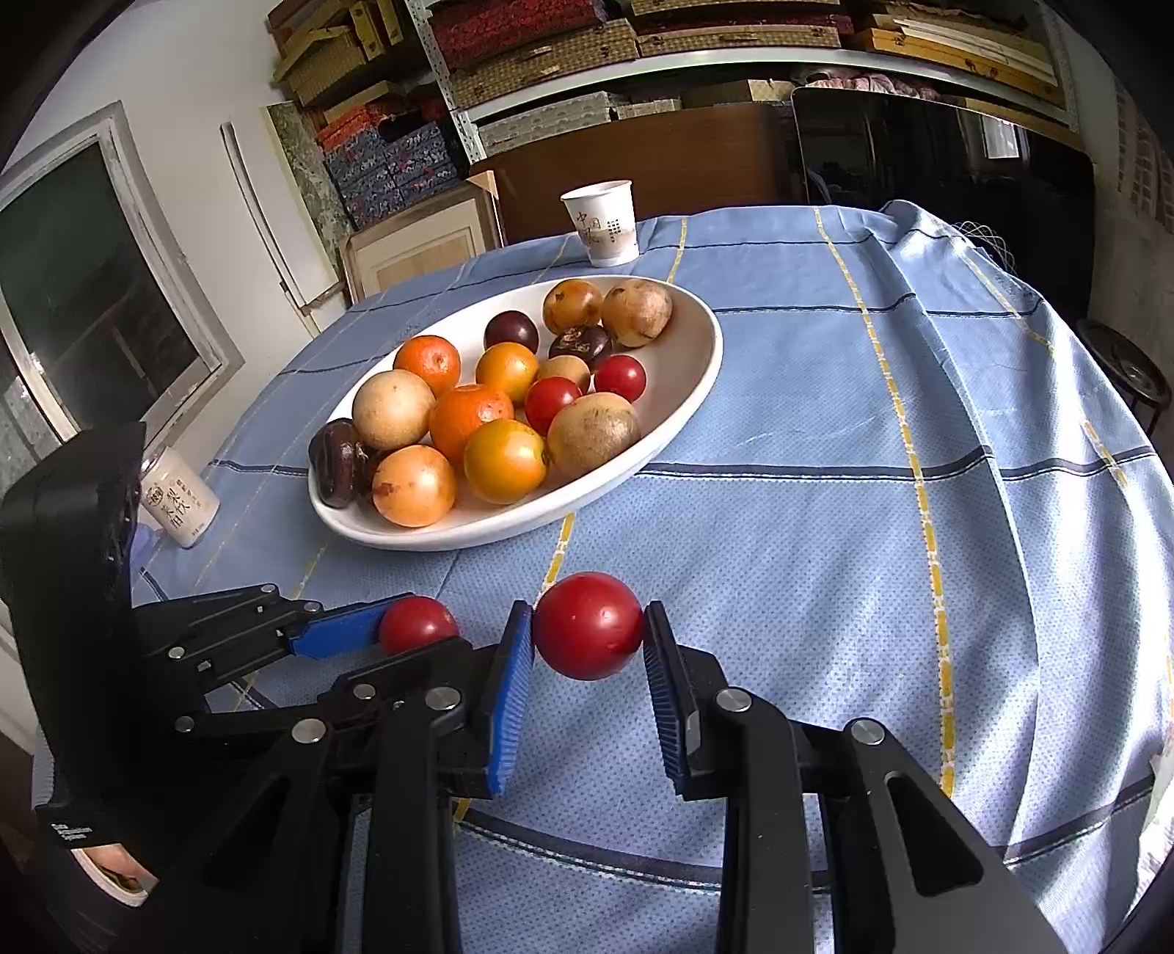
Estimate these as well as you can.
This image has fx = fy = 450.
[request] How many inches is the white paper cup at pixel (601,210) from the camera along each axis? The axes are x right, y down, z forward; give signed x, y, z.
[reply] (0.4, -11.0, 14.7)
